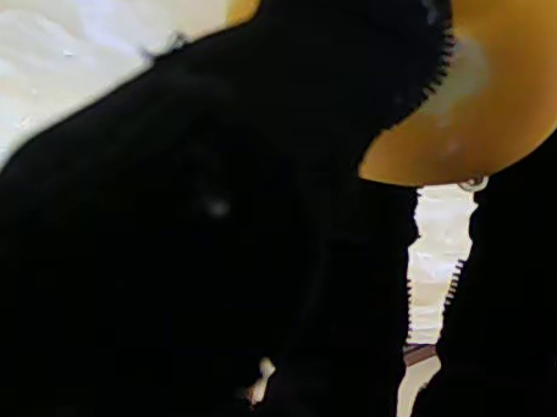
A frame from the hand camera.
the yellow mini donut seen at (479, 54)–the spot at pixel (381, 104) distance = 31 mm
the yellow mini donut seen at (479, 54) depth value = 98 mm
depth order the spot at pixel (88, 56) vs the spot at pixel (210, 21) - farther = The spot at pixel (88, 56)
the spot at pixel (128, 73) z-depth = 157 mm
